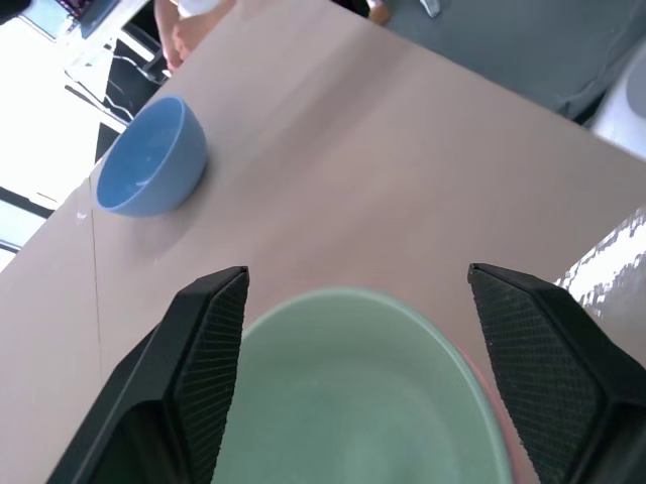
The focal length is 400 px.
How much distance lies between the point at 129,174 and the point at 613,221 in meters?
0.466

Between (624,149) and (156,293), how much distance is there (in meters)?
0.357

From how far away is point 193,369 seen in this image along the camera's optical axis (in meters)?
0.063

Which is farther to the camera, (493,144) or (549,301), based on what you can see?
(493,144)

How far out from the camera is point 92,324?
0.415 m

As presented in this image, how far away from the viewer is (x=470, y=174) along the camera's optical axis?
22.8 centimetres

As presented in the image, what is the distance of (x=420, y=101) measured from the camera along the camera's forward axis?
275 mm

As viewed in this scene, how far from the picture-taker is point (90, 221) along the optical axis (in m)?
0.530

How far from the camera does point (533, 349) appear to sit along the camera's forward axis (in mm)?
72

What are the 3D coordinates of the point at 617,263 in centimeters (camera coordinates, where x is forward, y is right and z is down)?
(16.9, 12.6, 0.9)

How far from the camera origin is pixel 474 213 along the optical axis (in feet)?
0.706

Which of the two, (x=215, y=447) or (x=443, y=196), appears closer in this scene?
(x=215, y=447)

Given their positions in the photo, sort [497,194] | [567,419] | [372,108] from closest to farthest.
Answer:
[567,419]
[497,194]
[372,108]

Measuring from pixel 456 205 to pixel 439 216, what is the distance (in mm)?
11

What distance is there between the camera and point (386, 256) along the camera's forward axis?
237 mm

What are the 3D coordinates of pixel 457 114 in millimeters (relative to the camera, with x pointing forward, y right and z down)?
(252, 85, -82)

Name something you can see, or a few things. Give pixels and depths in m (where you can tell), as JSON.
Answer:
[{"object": "blue bowl", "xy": [149, 159]}, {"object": "green bowl", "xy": [353, 389], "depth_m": 0.187}]

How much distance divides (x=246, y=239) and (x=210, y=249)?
44 millimetres
